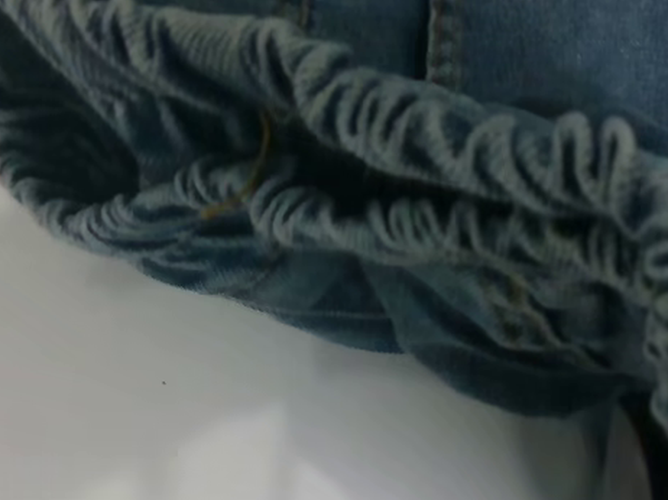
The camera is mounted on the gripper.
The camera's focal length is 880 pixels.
What margin of depth does the point at (6, 361) have over the point at (628, 494) (centimetres)?
Answer:
5.3
How far is the point at (99, 270) from where the picture was taken (centimetres)?
Answer:
17.5
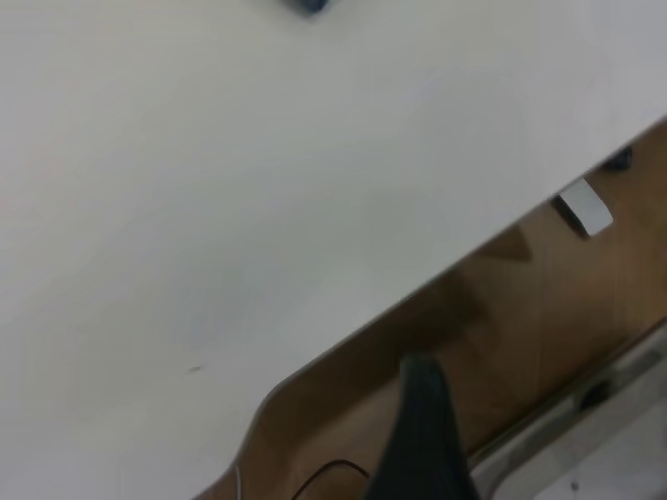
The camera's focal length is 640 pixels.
How far is the point at (523, 265) from where the picture was taken (centimetres)?
Answer:
109.3
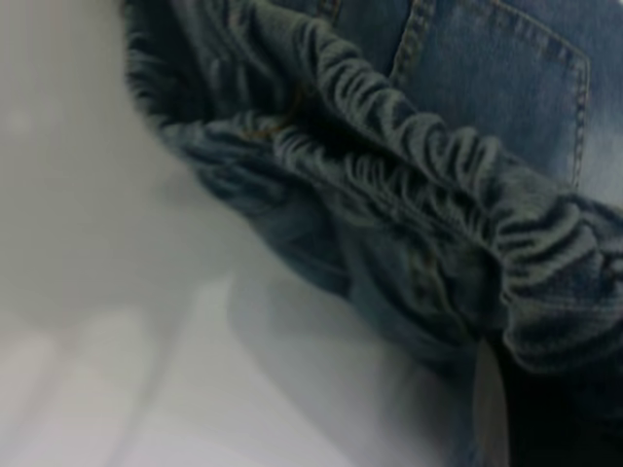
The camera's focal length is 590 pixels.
How far is the point at (9, 201) from where the picture was taken (centimetres)?
Answer:
16.6
